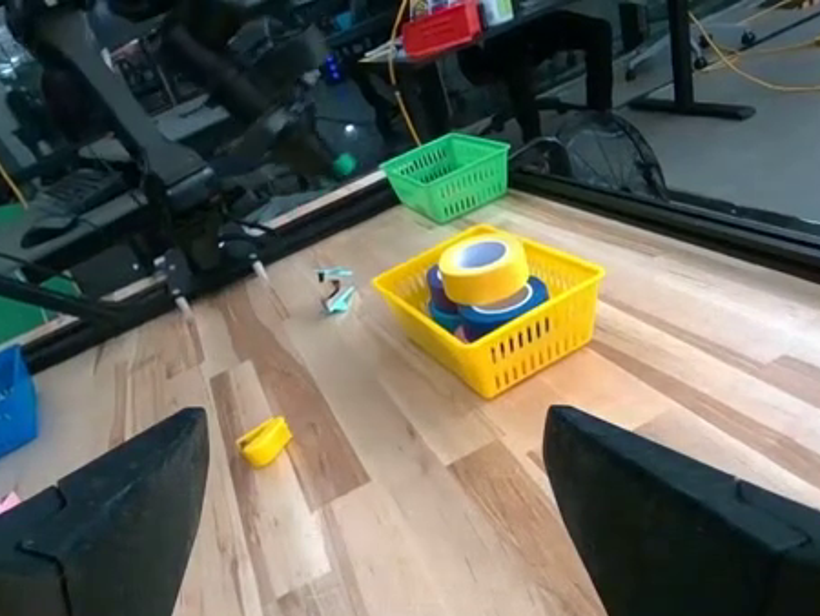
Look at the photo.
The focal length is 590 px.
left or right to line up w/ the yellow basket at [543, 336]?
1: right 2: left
1

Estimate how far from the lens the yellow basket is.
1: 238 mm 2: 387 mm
2

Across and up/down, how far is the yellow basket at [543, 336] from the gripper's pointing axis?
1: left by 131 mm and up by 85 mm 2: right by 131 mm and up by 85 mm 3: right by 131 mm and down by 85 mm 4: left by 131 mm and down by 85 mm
3

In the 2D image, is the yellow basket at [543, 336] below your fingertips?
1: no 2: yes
1

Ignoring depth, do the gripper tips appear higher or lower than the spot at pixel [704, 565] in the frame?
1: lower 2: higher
2

